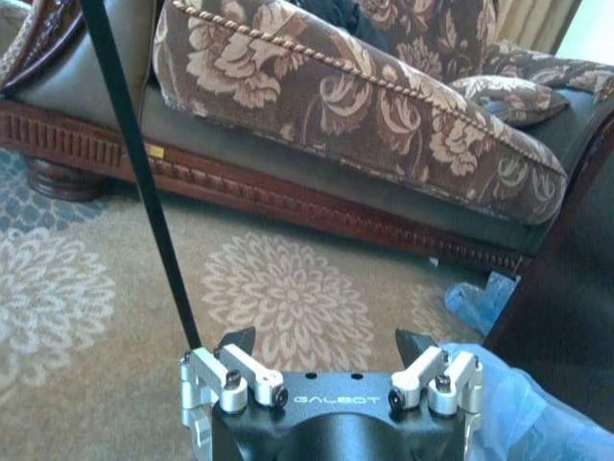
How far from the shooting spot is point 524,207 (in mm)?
1030

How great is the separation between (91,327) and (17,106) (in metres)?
0.38

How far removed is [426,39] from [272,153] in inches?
39.09

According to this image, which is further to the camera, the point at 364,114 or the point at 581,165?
the point at 581,165

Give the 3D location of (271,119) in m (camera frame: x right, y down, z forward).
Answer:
(-0.089, -0.189, 0.693)

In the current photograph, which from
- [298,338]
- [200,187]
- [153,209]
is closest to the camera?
[153,209]

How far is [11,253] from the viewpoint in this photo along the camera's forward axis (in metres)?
0.58

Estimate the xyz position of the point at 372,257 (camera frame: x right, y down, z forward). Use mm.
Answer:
(216, 65, 1101)

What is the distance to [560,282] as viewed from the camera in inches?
28.94

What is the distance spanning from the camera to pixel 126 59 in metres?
0.64

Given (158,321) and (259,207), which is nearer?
(158,321)

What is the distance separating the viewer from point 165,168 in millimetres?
741

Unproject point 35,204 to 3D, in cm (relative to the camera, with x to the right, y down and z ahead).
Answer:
(-61.3, -4.8, 69.1)

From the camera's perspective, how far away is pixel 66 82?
632mm

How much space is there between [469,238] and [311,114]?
2.472 feet

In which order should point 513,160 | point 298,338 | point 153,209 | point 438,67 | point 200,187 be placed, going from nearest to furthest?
1. point 153,209
2. point 298,338
3. point 200,187
4. point 513,160
5. point 438,67

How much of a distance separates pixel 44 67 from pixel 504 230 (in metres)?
1.37

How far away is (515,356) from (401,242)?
0.39 meters

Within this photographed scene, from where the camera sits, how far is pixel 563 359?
34.26 inches

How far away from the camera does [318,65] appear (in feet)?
2.28

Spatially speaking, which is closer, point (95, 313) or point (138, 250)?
point (95, 313)

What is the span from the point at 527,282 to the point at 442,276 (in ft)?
1.62

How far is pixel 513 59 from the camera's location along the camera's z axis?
1459 mm
